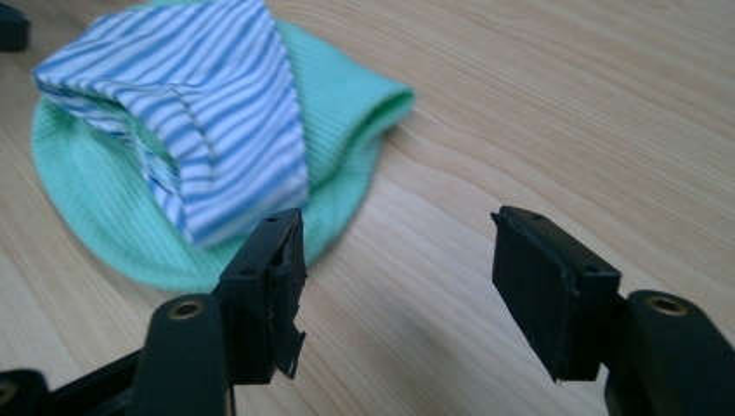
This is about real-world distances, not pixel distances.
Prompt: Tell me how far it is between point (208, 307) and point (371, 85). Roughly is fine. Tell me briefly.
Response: Around 13 centimeters, point to point.

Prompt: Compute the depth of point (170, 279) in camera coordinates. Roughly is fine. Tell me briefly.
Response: Somewhere near 14 centimeters.

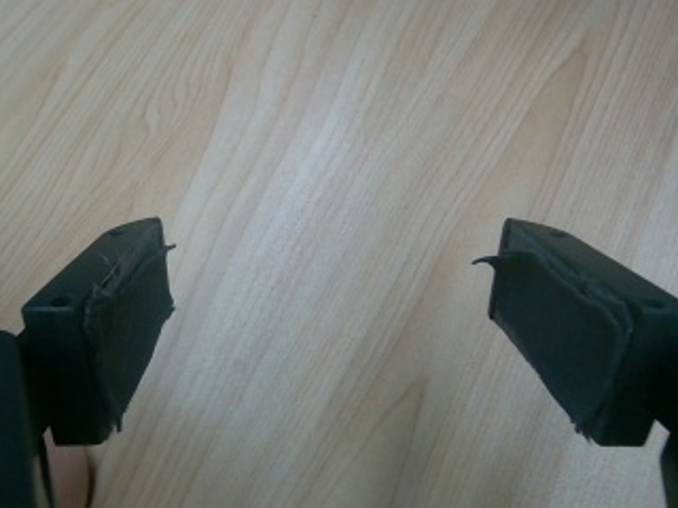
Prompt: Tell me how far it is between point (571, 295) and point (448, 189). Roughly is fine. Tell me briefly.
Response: Around 9 centimeters, point to point.

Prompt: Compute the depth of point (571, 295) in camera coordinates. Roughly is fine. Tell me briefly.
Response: Somewhere near 8 centimeters.

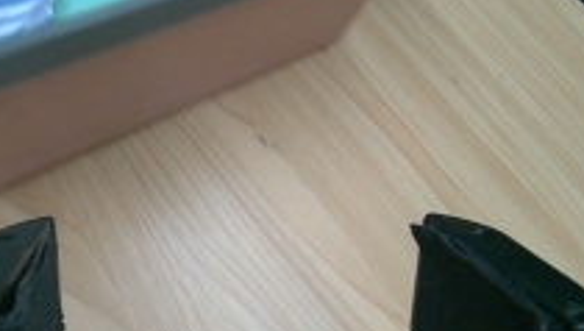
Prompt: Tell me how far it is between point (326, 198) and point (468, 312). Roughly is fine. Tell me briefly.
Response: Around 19 centimeters, point to point.

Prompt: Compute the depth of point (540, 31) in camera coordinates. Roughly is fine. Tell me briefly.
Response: Somewhere near 39 centimeters.

